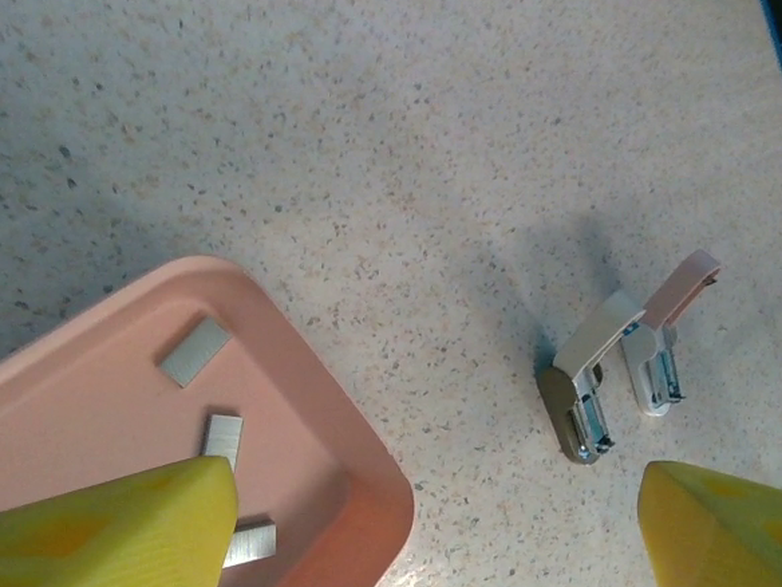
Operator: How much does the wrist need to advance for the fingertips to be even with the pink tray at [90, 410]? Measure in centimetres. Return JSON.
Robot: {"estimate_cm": 7.1}
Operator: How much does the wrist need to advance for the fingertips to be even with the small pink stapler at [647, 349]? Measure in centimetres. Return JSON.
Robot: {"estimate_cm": 21.2}
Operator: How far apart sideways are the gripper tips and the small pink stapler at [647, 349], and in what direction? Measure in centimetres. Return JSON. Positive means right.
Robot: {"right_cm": 13.3}
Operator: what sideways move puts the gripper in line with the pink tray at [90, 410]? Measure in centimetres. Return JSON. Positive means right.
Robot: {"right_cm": -12.0}
